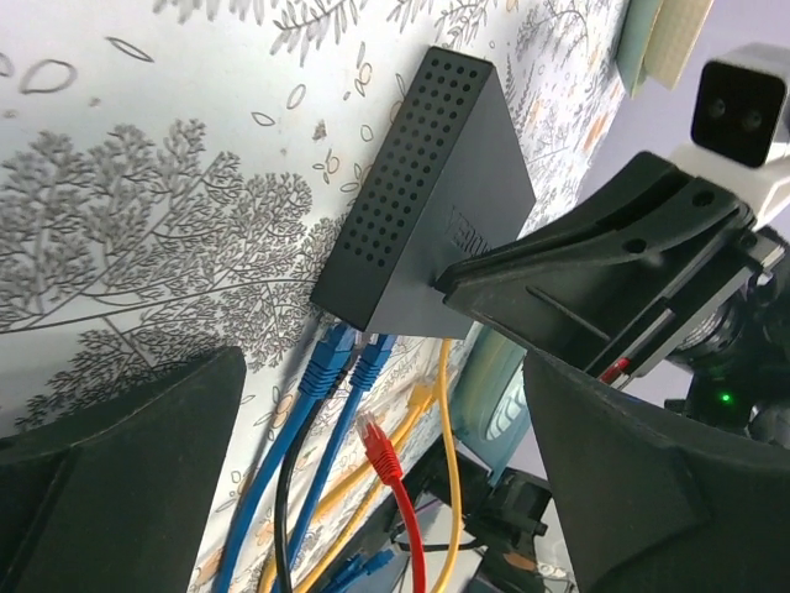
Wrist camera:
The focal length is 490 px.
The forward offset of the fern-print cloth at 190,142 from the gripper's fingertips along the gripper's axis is 0.4 in.
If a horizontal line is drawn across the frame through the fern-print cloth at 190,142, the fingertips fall below it.
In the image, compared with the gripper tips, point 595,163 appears higher.
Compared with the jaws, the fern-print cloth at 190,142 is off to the left.
